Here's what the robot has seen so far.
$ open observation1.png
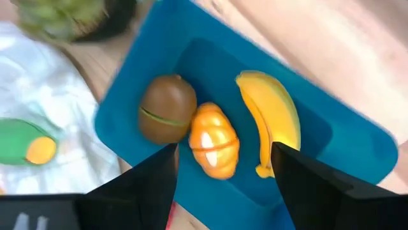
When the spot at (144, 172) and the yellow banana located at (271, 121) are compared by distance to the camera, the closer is the spot at (144, 172).
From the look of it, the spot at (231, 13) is 19.5 cm from the camera.
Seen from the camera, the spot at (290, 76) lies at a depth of 14.2 cm.
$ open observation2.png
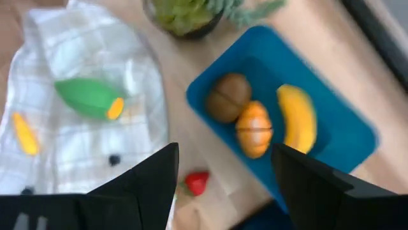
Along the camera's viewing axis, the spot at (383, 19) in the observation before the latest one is 16.9 cm out.
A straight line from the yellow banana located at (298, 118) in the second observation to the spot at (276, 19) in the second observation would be 14.7 cm long.
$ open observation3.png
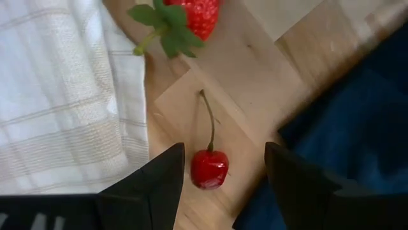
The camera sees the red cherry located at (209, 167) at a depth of 11.3 cm.
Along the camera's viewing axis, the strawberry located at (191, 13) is 8.5 cm out.
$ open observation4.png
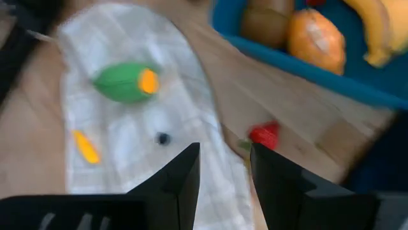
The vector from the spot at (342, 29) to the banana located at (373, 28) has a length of 3.2 cm.
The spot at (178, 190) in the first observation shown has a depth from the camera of 16.7 cm.
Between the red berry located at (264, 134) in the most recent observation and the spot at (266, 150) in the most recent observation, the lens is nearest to the spot at (266, 150) in the most recent observation.
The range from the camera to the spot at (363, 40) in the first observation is 17.4 cm.
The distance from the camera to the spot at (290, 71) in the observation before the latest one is 11.7 cm.
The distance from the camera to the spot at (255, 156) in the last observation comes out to 9.3 cm.
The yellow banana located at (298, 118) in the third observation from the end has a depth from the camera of 25.4 cm.
